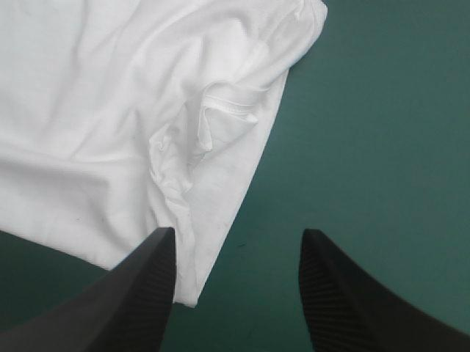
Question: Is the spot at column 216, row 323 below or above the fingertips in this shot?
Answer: below

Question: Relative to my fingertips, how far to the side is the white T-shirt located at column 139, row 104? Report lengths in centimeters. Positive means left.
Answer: 7.8

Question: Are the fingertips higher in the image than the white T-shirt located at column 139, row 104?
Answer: no

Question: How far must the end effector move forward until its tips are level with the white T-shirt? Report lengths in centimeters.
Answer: 18.6

